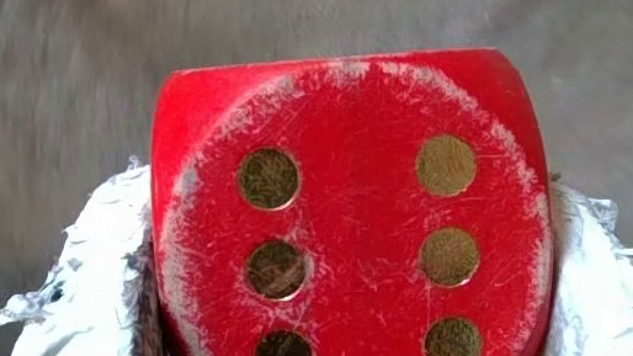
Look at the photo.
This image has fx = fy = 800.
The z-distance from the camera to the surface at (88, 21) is 44 centimetres.
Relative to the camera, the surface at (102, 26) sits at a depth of 45 centimetres.
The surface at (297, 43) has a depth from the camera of 45 centimetres.
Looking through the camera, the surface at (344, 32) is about 45 centimetres away.
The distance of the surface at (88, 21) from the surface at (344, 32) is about 14 centimetres.
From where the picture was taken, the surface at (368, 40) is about 45 centimetres away.
